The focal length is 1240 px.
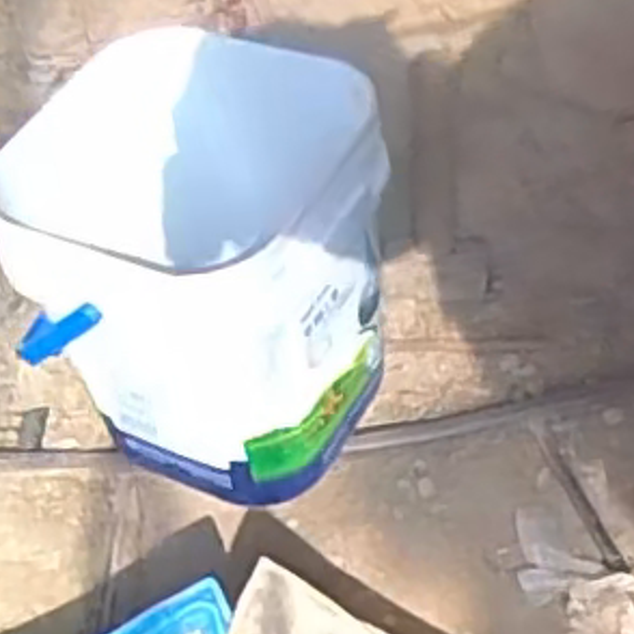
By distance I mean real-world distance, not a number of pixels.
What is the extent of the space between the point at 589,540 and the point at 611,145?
12.39 inches

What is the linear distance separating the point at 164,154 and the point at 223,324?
182mm

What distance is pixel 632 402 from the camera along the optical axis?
1.02 m

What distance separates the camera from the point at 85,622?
957mm

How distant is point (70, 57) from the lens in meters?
1.08

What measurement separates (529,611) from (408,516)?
11.5 centimetres

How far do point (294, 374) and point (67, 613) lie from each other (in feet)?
0.92

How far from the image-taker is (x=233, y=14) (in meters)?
1.02

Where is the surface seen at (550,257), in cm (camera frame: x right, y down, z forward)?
(20.2, -5.1, 107.9)

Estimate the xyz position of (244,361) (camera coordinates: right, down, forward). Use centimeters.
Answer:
(-4.9, 3.0, 83.1)

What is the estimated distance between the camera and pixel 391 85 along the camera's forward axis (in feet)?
3.38

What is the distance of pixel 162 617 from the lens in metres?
0.79

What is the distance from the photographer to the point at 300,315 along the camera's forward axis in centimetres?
83.1

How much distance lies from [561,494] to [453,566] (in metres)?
0.10

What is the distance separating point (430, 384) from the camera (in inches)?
40.46

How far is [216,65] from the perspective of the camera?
0.87 metres

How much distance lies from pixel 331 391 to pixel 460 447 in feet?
0.48

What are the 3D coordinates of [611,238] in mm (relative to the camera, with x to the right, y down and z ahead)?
(254, -68, 1078)
